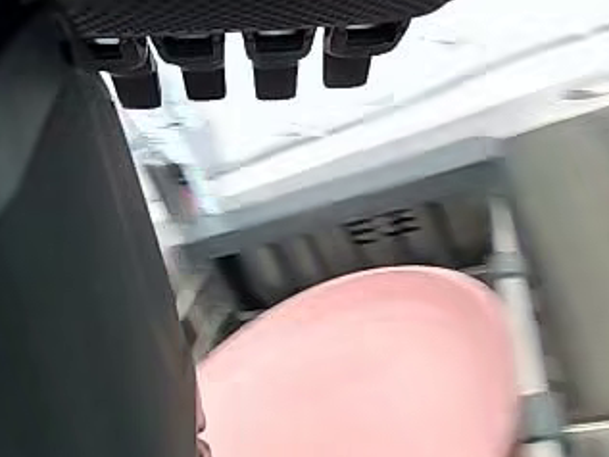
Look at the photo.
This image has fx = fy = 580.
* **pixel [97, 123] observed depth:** 6.1 cm.
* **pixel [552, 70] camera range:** 40.9 cm.
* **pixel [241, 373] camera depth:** 31.2 cm.
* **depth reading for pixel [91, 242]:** 5.8 cm.
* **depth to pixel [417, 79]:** 46.4 cm.
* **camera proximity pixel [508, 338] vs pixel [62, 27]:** Pixel [62, 27].
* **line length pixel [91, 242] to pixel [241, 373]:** 26.6 cm.
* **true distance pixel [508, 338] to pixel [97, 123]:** 17.9 cm.
